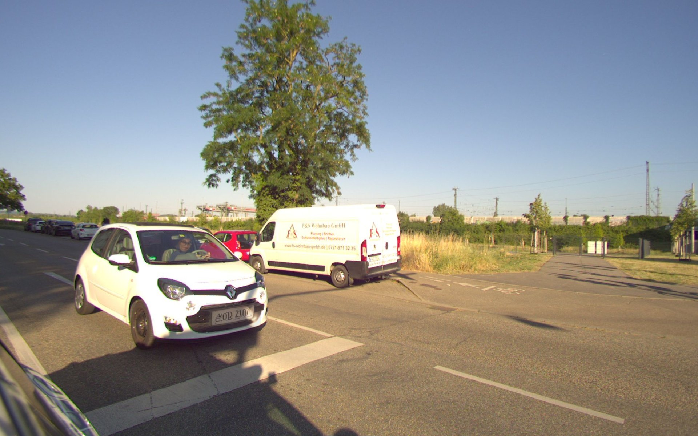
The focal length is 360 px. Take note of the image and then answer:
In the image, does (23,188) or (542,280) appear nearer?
(542,280)

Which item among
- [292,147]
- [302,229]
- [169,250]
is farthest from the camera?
[292,147]

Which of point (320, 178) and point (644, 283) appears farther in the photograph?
point (320, 178)

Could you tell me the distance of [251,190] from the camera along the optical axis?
2537 cm

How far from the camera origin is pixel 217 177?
2417 cm

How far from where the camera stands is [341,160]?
24761 millimetres

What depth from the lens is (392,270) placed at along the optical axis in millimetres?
11425

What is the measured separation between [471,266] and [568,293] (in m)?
4.88

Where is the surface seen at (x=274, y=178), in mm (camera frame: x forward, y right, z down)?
(22247, -4254, -2271)

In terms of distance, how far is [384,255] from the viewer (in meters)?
11.1

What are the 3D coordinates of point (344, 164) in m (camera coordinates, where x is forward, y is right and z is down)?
(23.56, 0.09, -3.29)

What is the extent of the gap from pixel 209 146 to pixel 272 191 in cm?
476

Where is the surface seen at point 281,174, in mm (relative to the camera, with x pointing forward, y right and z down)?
(23288, -3988, -2642)

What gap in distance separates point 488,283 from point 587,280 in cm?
434

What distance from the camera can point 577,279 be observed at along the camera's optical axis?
13.6 meters

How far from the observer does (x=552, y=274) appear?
50.5 feet

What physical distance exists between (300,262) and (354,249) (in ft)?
7.71

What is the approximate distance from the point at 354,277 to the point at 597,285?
840cm

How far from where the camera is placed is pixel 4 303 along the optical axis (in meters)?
6.38

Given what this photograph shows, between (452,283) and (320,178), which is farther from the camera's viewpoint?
(320,178)

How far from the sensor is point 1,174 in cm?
6904

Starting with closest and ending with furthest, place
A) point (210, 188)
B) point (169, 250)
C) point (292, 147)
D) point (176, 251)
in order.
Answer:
point (176, 251) < point (169, 250) < point (292, 147) < point (210, 188)

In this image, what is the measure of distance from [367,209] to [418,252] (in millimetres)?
6092
